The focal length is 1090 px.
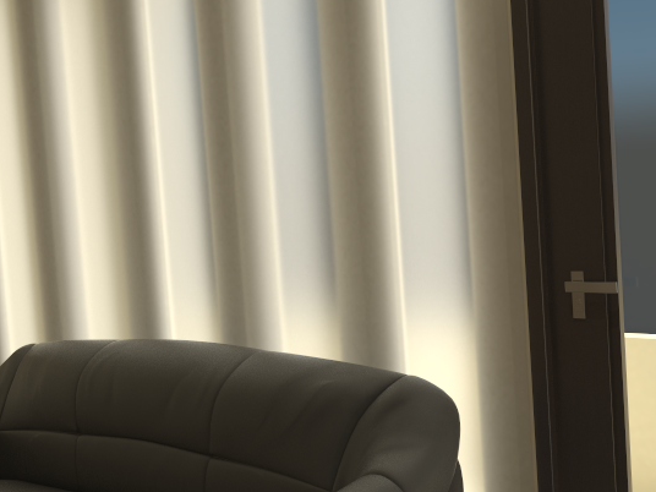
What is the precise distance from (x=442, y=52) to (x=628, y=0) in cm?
56

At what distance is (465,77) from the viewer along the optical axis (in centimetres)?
309

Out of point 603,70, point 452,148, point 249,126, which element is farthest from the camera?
point 249,126

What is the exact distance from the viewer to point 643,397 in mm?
2896

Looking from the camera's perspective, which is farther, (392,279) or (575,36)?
(392,279)

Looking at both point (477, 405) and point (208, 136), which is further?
point (208, 136)

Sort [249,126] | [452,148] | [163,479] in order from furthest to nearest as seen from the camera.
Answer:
[249,126]
[163,479]
[452,148]

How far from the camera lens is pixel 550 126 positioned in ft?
9.75

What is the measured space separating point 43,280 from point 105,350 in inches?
34.2

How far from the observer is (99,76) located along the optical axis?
420 centimetres

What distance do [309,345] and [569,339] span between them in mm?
953

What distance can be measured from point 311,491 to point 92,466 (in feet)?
3.29

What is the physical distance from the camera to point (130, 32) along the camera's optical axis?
4.05m

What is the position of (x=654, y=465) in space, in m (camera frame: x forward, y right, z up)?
(2.89, 0.88, -0.59)

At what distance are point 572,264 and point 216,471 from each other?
124 centimetres

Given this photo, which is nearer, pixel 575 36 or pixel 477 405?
pixel 575 36

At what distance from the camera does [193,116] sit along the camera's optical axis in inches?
152

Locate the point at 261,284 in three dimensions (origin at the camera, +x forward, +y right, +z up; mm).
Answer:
(3720, -228, -132)

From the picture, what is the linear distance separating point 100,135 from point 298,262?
1.11 metres

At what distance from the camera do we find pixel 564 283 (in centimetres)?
299

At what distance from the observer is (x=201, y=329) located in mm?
3946

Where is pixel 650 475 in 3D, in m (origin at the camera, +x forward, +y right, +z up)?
(2.90, 0.87, -0.62)

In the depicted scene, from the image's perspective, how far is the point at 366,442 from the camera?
9.74 feet
